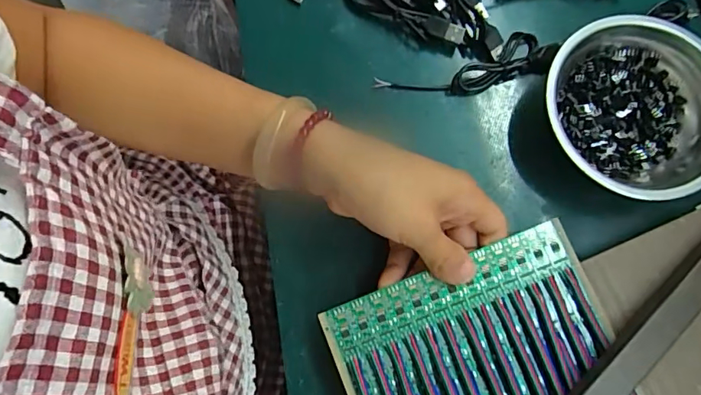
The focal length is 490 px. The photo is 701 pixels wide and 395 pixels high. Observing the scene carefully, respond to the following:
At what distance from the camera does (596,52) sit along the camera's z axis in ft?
1.176

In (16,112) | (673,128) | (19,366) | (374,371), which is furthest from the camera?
(673,128)

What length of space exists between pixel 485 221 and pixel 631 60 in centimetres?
17.3

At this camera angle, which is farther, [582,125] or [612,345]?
[582,125]

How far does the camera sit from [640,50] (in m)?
0.357

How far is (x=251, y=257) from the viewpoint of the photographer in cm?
41.8

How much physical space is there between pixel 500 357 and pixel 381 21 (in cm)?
25.7

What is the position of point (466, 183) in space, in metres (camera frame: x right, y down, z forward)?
(0.069, -0.008, 0.296)

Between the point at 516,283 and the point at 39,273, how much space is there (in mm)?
255

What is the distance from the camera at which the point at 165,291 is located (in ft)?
1.009

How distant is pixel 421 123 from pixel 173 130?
0.570ft

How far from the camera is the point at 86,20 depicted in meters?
0.324

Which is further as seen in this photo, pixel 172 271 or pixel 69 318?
pixel 172 271

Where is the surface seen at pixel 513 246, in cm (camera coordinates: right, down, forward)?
(10.4, 3.1, 31.5)

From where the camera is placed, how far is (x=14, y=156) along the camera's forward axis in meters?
0.183

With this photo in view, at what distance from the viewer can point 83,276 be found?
195 millimetres

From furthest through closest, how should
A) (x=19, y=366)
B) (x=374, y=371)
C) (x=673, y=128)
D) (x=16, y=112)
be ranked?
(x=673, y=128) > (x=374, y=371) > (x=16, y=112) > (x=19, y=366)

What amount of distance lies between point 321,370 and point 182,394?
9.5cm

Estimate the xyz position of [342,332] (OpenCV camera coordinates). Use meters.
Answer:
(-0.005, 0.083, 0.303)

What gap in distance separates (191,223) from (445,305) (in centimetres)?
19.8

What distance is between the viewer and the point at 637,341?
287 mm

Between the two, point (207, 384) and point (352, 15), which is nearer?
point (207, 384)

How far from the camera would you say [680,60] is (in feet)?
1.142
